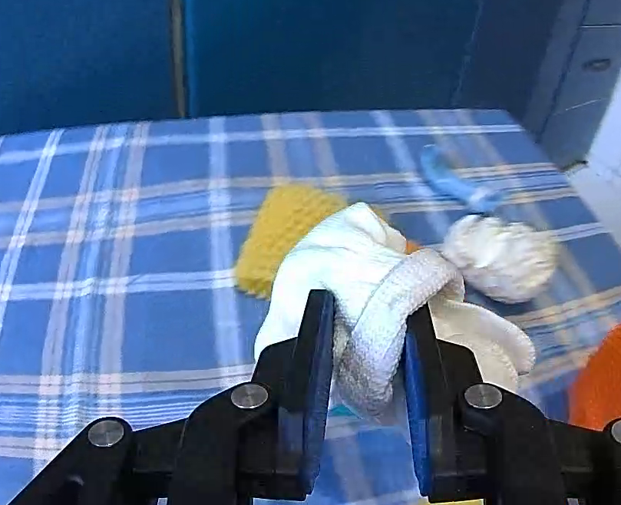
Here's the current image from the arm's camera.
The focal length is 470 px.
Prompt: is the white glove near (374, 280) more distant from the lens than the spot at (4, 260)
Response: no

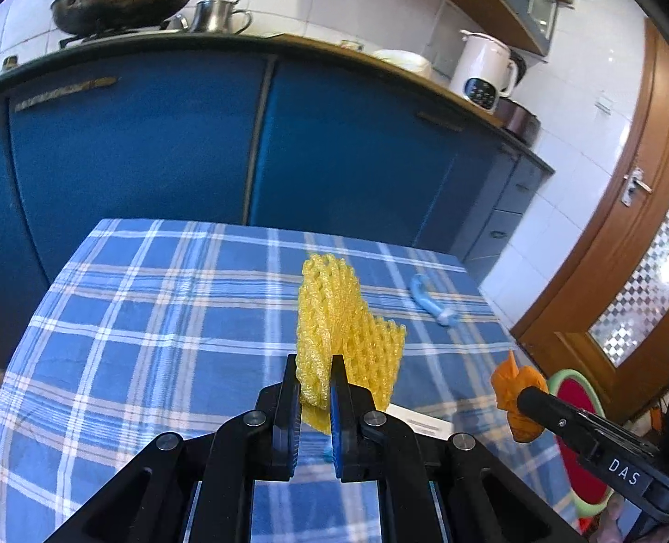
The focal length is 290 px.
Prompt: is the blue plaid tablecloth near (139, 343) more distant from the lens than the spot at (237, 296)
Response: no

